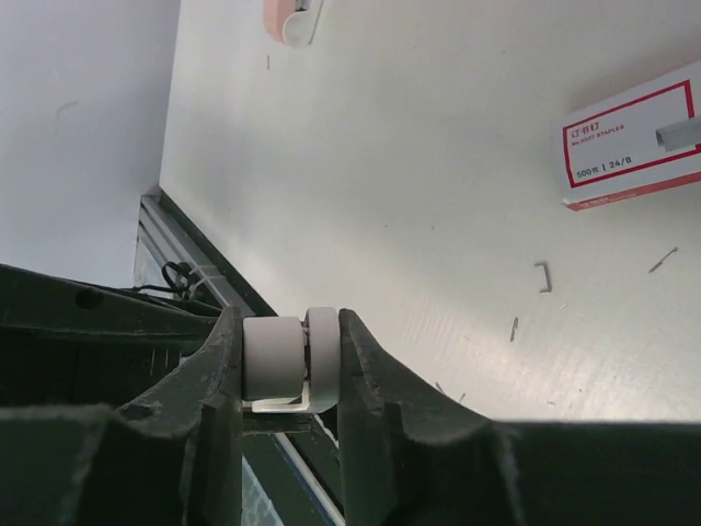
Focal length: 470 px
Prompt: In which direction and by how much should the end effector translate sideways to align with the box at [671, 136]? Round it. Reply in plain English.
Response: The lateral offset of the box at [671, 136] from the gripper fingertips is 13 cm to the right.

